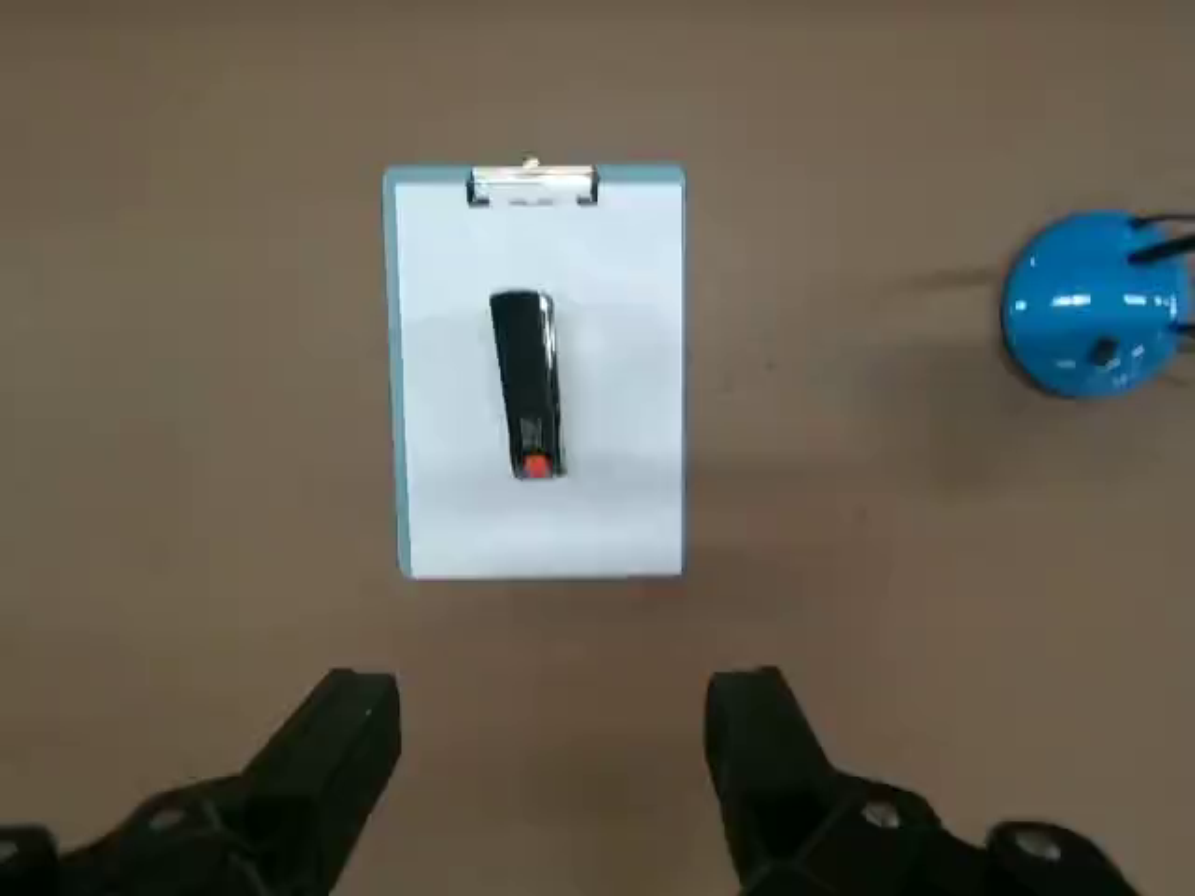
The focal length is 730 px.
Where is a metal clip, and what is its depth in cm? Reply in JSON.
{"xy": [516, 185], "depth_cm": 52.5}
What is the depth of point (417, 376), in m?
0.543
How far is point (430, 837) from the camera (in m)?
0.591
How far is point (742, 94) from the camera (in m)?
0.523
